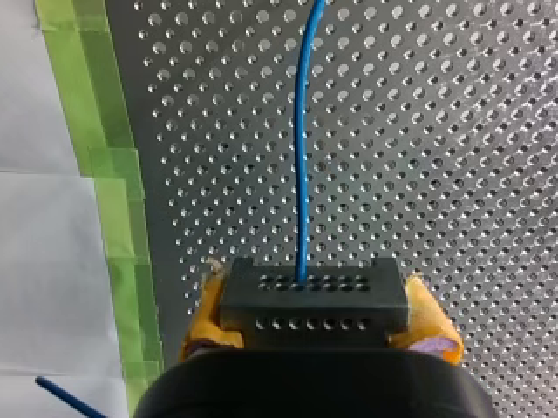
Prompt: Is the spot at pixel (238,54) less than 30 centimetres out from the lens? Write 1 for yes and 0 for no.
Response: 0

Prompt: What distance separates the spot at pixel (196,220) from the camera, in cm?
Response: Roughly 47.7 centimetres

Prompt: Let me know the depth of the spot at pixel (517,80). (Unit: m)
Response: Roughly 0.409 metres

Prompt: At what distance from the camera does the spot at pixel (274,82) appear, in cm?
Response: Roughly 41.6 centimetres

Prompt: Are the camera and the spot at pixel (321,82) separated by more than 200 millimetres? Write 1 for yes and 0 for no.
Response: 1

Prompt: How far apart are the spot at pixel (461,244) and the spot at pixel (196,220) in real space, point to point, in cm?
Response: Roughly 24.4 centimetres

